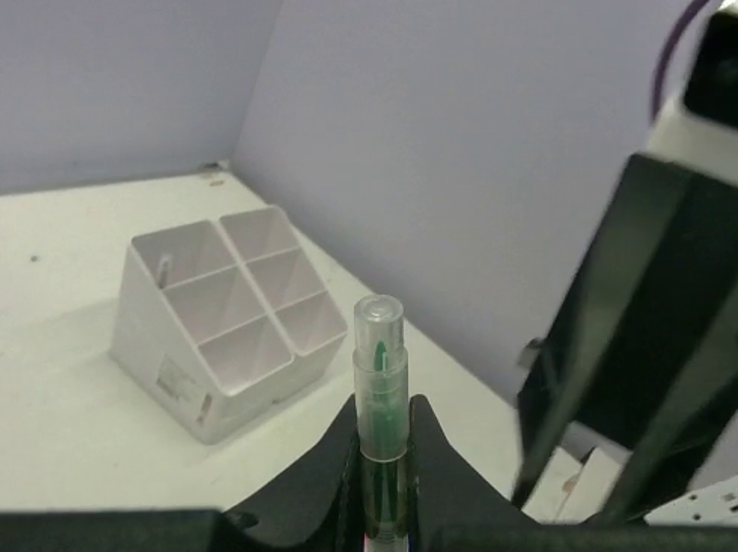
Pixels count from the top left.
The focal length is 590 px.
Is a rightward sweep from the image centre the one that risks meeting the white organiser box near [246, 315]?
No.

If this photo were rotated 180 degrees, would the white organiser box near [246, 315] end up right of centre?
Yes.

